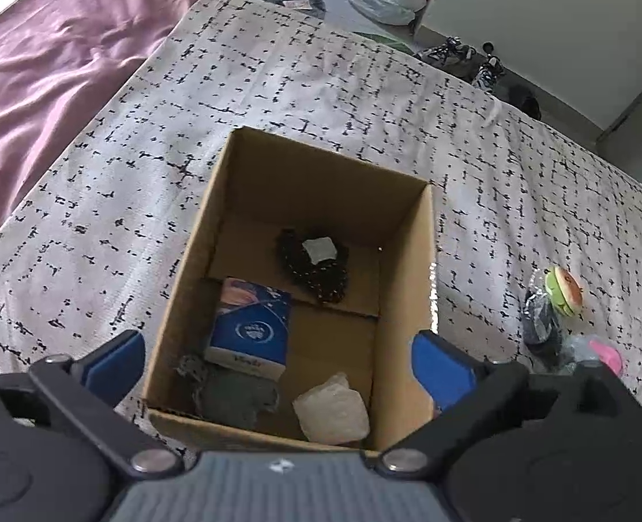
Q1. Are the camera and the open cardboard box near (407, 251) more than 8 inches apart? (Y/N)
A1. Y

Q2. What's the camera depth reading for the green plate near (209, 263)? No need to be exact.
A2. I can't answer that: there isn't a green plate in the photo.

Q3. At what distance from the camera does the blue tissue pack appear? No need to be exact.
A3. Around 11 inches

Q4. Which has more distance from the camera: point (98, 271) or the patterned bedspread near (228, 89)?
A4. The patterned bedspread near (228, 89)

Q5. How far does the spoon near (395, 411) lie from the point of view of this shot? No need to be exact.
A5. I can't see the spoon here.

